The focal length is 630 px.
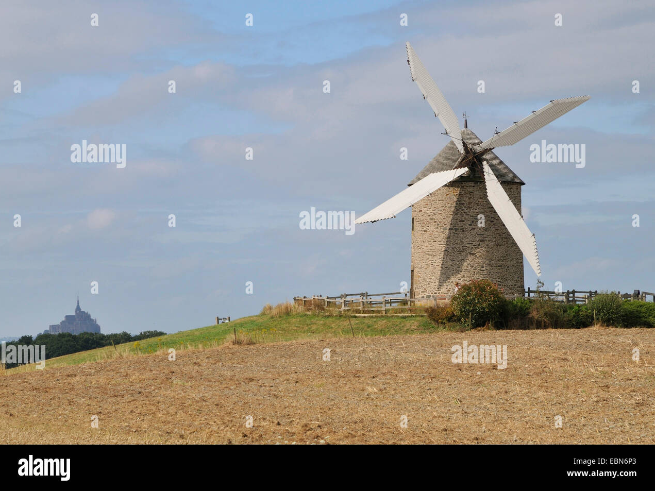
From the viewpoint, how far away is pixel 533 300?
32504 millimetres

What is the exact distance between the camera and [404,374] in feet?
60.9

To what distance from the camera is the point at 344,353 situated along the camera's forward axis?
75.0 feet

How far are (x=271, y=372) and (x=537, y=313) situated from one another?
653 inches

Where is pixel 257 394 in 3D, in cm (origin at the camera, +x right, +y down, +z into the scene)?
(-179, 386, 1633)

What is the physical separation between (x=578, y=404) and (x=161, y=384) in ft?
37.0

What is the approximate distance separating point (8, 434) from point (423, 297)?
28.0 meters

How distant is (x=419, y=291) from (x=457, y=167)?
7.71 metres

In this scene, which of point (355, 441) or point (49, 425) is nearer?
point (355, 441)

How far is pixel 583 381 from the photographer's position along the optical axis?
17.1 meters

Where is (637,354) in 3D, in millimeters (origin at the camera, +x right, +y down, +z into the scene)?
(10188, 3588, 20785)

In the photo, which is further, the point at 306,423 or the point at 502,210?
the point at 502,210

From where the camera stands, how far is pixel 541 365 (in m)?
19.3

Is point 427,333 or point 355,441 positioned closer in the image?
point 355,441

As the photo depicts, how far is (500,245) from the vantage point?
37.0m

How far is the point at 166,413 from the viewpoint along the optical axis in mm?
14350

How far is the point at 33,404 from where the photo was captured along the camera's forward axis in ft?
53.8

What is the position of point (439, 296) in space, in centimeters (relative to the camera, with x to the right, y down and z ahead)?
(653, 298, 3694)

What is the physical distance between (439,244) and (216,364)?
1901cm

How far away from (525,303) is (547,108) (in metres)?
11.0

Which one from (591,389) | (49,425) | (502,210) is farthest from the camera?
(502,210)

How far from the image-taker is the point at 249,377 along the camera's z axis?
18.9 meters
